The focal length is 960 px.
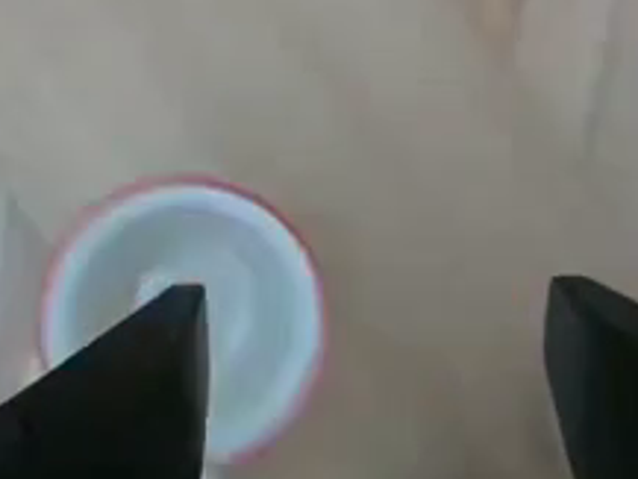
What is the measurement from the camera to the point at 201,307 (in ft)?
0.342

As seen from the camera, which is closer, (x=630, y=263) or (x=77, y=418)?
(x=77, y=418)

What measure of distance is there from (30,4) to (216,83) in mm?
82

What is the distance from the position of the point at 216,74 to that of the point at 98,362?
318mm

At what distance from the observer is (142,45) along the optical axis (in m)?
0.386

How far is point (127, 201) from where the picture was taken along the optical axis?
10.98 inches

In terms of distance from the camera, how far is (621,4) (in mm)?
465

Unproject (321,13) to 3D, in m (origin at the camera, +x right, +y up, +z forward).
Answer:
(0.001, 0.096, 0.398)

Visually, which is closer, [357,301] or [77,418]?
[77,418]

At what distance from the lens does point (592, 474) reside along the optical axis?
96mm

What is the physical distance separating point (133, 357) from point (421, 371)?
320mm

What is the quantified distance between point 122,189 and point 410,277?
12.3 centimetres

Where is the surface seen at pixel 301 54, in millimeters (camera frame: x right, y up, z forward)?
(-8, 78, 396)

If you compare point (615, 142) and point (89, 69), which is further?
point (615, 142)

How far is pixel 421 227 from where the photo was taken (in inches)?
15.72

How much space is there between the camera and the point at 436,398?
396 mm

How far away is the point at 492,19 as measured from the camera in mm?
454

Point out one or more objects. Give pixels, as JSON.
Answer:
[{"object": "white mug", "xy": [263, 324]}]
